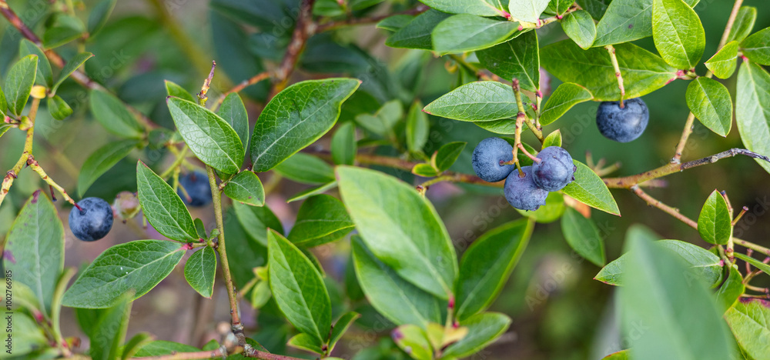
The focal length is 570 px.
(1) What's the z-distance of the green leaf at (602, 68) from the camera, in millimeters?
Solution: 141
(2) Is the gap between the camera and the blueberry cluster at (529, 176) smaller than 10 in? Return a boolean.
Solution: True
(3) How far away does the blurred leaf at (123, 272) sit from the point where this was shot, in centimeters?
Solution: 13.4
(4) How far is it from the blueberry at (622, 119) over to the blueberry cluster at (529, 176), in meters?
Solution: 0.039
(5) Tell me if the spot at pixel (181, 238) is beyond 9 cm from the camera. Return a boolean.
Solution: True
